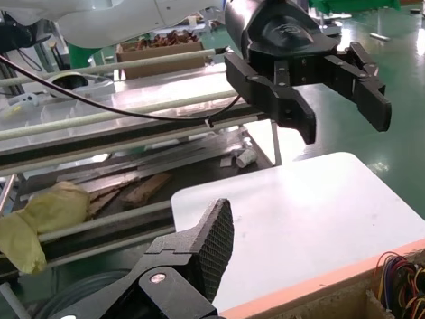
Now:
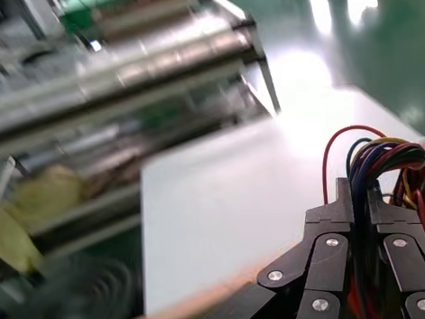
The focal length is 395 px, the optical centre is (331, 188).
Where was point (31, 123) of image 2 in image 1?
[67, 144]
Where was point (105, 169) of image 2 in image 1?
[109, 189]
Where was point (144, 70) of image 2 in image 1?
[172, 111]
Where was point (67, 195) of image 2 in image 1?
[76, 209]
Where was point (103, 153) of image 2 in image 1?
[107, 174]
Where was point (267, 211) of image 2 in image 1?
[281, 244]
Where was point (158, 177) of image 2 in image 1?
[185, 206]
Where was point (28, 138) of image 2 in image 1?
[64, 158]
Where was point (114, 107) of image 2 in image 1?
[141, 140]
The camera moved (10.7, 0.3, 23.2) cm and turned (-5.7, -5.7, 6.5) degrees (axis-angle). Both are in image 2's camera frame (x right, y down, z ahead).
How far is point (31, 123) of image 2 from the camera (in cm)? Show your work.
Match in image 1: (67, 144)
Lens distortion: small
Corrected for the turn = (67, 144) rotated by (5.7, 5.7, -6.5) degrees = (113, 134)
Parallax in x = 113 − 31 = 82 px
Pixels from centre = 113 − 331 = -218 px
Depth = (focal length × move right − pixels from centre × move ahead) ÷ parallax = (395 × 10.7 − (-218) × 23.2) ÷ 82 = (4226.5 − (-5057.6)) ÷ 82 = 9284.1 ÷ 82 = 113.2 cm
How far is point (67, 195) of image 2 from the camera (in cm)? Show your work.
Match in image 1: (76, 209)
Lens distortion: small
Corrected for the turn = (76, 209) rotated by (5.7, 5.7, -6.5) degrees = (131, 195)
Parallax in x = 131 − 67 = 64 px
Pixels from centre = 131 − 331 = -200 px
Depth = (focal length × move right − pixels from centre × move ahead) ÷ parallax = (395 × 10.7 − (-200) × 23.2) ÷ 64 = (4226.5 − (-4640)) ÷ 64 = 8866.5 ÷ 64 = 138.5 cm
